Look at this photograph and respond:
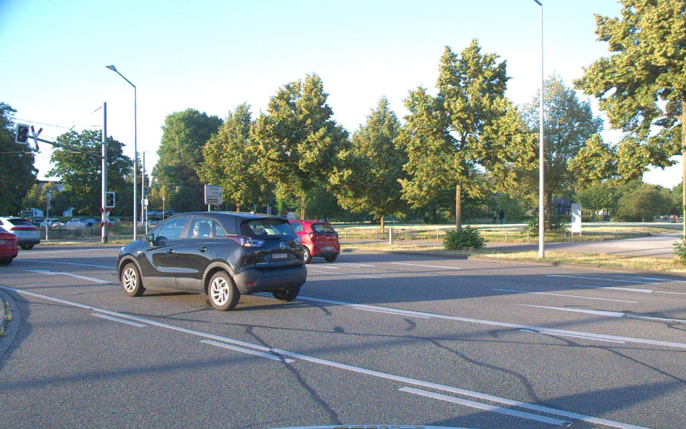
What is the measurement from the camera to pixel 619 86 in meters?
21.4

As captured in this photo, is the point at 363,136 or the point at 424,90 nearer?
the point at 424,90

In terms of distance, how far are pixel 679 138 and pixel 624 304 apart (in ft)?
39.7

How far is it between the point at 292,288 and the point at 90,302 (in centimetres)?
379

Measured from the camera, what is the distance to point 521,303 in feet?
35.4

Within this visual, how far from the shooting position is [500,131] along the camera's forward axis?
25.0m

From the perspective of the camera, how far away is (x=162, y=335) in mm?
7390

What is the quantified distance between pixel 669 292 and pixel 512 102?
13719 millimetres

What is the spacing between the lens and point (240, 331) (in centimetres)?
777

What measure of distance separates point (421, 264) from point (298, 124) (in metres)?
15.9

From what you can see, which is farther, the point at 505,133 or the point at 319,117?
the point at 319,117

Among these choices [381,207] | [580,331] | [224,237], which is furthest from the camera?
[381,207]

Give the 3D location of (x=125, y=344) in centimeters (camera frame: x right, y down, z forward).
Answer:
(-269, 153, 696)

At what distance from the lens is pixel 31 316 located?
8731mm

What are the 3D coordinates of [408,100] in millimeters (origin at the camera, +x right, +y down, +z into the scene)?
(2675, -4653, 25548)

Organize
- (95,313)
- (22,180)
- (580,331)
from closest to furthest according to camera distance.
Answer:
(580,331)
(95,313)
(22,180)

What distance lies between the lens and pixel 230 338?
7253 mm

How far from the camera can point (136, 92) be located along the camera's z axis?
37.0m

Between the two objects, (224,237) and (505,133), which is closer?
(224,237)

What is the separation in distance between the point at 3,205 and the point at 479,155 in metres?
51.8

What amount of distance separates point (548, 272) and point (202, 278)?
11.6 meters

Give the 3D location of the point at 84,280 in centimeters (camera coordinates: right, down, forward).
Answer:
(-641, 161, 1398)

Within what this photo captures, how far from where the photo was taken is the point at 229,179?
43669 millimetres
